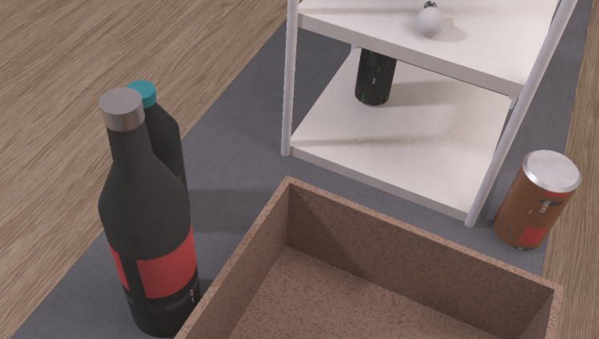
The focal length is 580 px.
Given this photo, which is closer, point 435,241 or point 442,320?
point 435,241

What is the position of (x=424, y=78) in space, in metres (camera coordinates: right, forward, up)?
(0.200, 0.922, 0.145)

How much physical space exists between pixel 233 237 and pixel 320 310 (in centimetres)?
14.4

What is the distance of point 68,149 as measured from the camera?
206.8 cm

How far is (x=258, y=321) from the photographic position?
2.094 ft

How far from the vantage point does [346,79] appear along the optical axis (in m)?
0.909

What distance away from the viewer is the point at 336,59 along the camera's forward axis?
3.189 feet

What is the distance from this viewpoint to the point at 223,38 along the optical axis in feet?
8.419

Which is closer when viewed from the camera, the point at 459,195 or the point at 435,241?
the point at 435,241

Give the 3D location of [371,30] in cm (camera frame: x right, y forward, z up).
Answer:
(7.9, 63.4, 15.2)

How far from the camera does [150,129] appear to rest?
60.9 cm

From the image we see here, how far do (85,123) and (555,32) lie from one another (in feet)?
6.320

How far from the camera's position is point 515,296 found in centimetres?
58.1

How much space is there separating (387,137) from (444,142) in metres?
0.082

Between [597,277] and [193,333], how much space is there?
5.526 ft

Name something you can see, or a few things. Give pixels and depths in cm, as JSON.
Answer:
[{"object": "bottle", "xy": [146, 222], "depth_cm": 48.3}, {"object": "bulb", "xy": [430, 19], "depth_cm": 60.9}, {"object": "can", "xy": [535, 199], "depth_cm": 65.5}]

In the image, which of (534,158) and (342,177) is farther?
(342,177)

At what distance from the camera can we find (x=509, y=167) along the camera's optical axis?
824 mm
